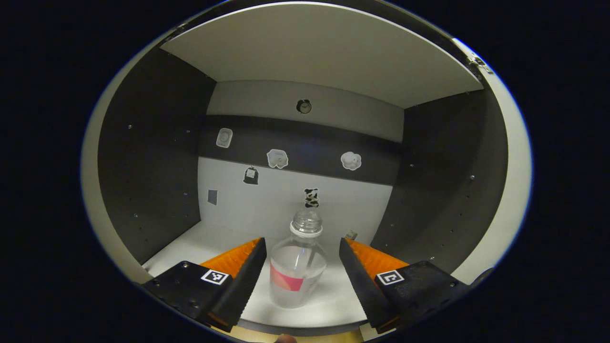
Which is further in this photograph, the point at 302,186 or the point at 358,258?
the point at 302,186

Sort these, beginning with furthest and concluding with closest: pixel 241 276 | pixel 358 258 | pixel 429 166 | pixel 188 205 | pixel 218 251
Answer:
1. pixel 188 205
2. pixel 218 251
3. pixel 429 166
4. pixel 358 258
5. pixel 241 276

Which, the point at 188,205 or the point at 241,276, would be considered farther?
the point at 188,205

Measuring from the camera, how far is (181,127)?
22.5 cm

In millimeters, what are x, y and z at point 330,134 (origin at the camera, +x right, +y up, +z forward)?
(55, 96, 310)

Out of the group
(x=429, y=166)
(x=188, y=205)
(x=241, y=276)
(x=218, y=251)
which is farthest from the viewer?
(x=188, y=205)

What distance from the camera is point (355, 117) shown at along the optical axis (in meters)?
0.303

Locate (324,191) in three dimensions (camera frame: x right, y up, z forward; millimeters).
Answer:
(43, -44, 330)

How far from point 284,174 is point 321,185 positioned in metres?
0.084

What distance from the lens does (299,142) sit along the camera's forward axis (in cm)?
31.4

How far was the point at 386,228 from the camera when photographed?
0.308 meters

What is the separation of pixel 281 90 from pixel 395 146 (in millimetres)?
303

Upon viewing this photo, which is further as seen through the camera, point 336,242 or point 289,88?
point 336,242

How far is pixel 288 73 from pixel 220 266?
1.190ft

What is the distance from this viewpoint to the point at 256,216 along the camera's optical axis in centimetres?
34.3

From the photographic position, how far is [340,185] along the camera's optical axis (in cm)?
32.7

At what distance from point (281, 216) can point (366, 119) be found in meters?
0.320

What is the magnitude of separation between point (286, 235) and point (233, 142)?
28.4 centimetres

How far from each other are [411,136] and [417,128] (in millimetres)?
27

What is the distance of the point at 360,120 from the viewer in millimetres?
303

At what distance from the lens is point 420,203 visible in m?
0.219

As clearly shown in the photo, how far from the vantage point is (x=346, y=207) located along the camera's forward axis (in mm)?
336

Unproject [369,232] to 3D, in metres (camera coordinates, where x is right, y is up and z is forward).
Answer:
(0.169, -0.173, 0.347)
